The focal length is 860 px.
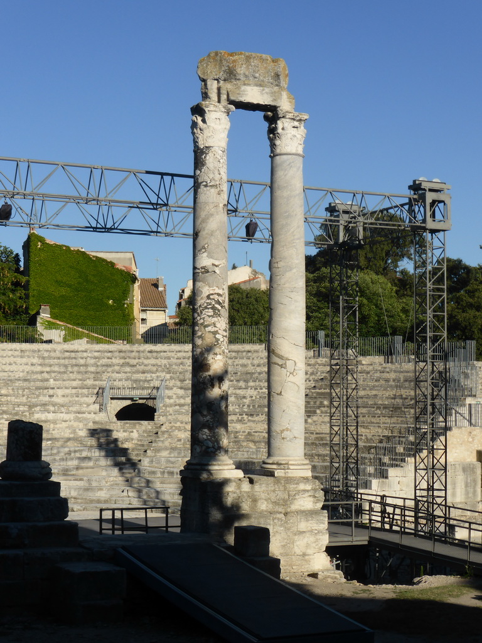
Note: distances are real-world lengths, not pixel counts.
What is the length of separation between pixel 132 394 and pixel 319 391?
6847 mm

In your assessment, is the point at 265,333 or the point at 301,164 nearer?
the point at 301,164

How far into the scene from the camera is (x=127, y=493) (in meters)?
21.8

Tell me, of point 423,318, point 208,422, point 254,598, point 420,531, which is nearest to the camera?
point 254,598

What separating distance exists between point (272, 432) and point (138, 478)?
8681 millimetres

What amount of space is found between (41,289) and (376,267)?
1059 inches

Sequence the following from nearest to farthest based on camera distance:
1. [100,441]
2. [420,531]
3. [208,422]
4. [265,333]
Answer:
[208,422]
[420,531]
[100,441]
[265,333]

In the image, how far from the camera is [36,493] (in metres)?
12.0

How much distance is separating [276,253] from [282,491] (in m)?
4.23

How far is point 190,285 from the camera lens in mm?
77562

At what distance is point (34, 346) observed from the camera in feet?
116

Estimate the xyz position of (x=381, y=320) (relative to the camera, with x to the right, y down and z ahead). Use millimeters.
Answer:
(8531, -57, 52000)

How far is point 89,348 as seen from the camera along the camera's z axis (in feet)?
117

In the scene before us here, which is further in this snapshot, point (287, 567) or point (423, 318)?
point (423, 318)

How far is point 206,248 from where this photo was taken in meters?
14.8

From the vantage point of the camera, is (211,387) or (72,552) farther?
(211,387)

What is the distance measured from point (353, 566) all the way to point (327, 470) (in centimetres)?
623

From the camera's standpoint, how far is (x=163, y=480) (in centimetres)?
2306

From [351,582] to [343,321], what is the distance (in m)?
10.7

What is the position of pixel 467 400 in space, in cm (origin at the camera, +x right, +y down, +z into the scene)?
(727, 254, 2752)

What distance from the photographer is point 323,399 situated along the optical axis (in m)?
30.4

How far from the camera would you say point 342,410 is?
23.0 meters

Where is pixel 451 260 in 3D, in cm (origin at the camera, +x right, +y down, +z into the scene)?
(1370, -394, 5588)
